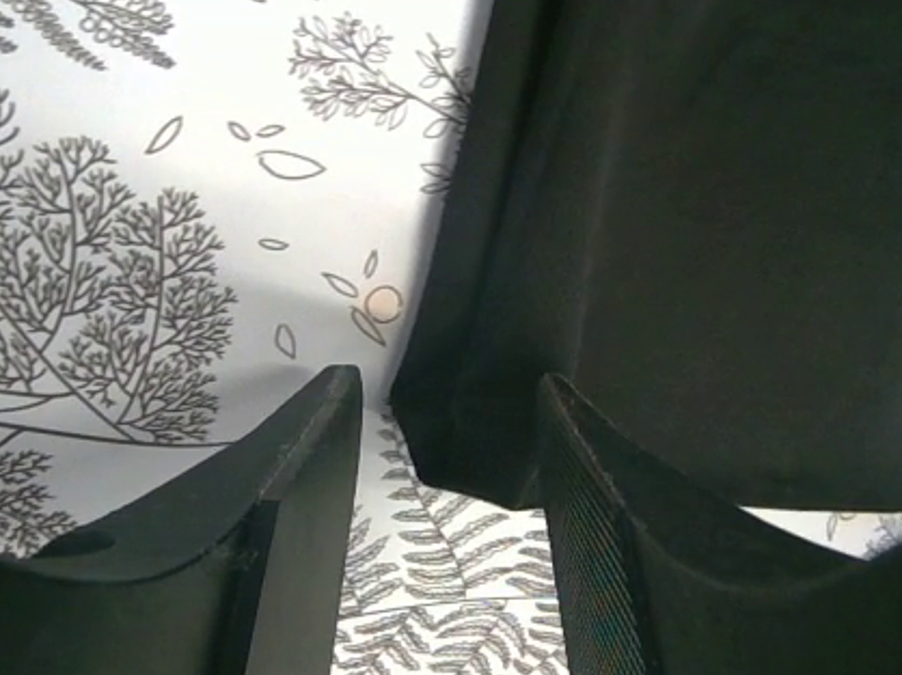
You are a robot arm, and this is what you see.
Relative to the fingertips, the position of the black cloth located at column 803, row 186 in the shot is higher.
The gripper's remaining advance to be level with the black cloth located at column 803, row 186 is 2.0 in.
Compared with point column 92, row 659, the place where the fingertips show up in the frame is higher.
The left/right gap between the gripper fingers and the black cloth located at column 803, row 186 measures 3.1 in to the right.
